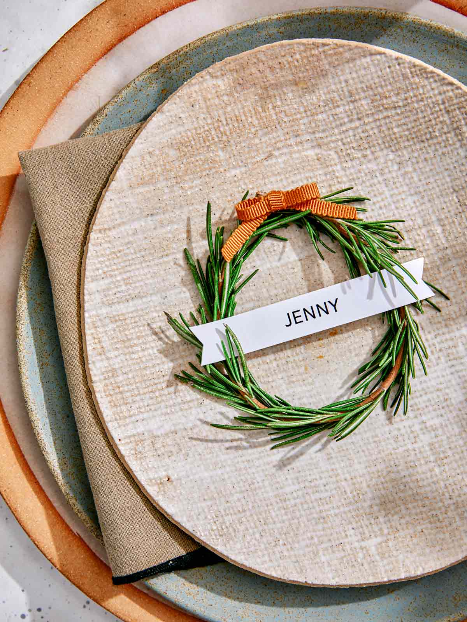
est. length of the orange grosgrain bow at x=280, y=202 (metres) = 0.052
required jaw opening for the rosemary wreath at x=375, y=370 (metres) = 0.102
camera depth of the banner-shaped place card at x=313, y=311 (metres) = 0.264
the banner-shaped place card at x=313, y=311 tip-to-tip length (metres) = 0.090
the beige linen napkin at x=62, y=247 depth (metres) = 0.271
